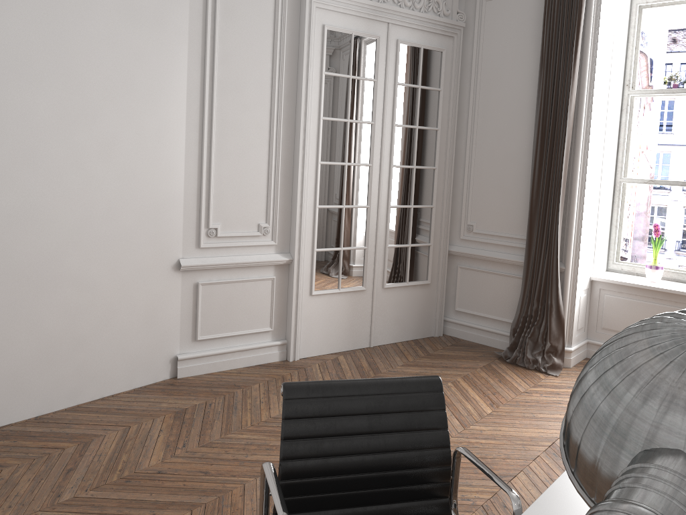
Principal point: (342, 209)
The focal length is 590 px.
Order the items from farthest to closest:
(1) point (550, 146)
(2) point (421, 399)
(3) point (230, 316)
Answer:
(1) point (550, 146)
(3) point (230, 316)
(2) point (421, 399)

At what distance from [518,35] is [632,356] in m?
4.87

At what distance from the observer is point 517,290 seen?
16.2 ft

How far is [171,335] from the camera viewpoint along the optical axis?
4.00 m

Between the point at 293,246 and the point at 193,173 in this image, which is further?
the point at 293,246

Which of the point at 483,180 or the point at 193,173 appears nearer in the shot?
the point at 193,173

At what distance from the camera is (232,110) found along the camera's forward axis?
4097mm

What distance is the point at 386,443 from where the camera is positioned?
1.64 metres

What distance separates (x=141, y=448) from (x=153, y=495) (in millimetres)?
450

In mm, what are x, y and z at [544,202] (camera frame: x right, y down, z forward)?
(1594, -57, 4689)

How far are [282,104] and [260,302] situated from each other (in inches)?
57.0

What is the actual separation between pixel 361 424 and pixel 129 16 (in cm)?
292

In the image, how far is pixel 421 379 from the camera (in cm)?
173

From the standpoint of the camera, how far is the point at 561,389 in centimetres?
419

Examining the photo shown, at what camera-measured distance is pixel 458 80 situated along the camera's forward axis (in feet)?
16.8

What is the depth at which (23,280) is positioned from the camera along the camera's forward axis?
323 centimetres

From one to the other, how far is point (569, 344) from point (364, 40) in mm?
2873

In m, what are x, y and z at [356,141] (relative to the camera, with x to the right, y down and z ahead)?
(0.11, -0.53, 4.64)

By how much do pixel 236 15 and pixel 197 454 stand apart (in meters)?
2.77

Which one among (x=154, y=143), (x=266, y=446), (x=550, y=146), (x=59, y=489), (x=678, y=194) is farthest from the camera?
(x=678, y=194)

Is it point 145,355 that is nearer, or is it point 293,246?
point 145,355

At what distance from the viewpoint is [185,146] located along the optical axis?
155 inches

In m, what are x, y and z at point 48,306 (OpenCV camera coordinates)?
(-1.67, 0.55, 3.35)
